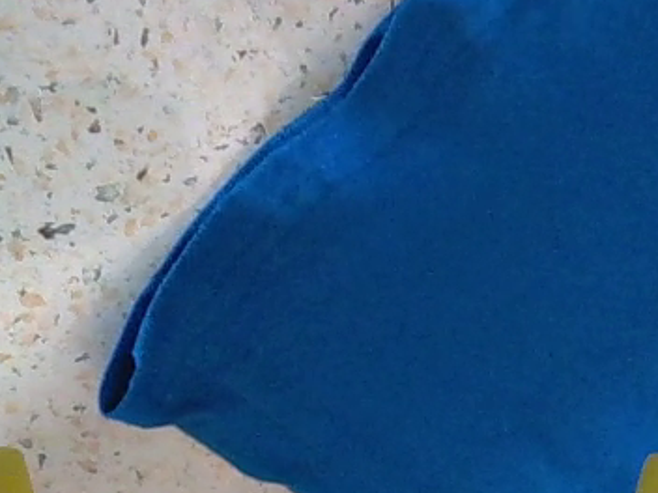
Is the surface at (494, 277) more remote from the camera than the surface at (344, 131)? (Y/N)
Y

Work out how far the surface at (40, 333) is from the camera's viewpoint. Measure in mm. Reply in plain English.
The distance between the camera and the surface at (40, 333) comes out to 138 mm.

Is the surface at (557, 394) farther from the camera than the surface at (2, 439), or is it the other way around? Reply in plain English.
Out of the surface at (557, 394) and the surface at (2, 439), the one further from the camera is the surface at (557, 394).

What is the distance between the camera and the surface at (154, 70) (mm)? Reply in plain English.
The surface at (154, 70) lies at roughly 132 mm from the camera.

What's the range from the camera to the surface at (58, 398) (mm)? Reply in plain English.
The scene depth at the surface at (58, 398) is 144 mm.

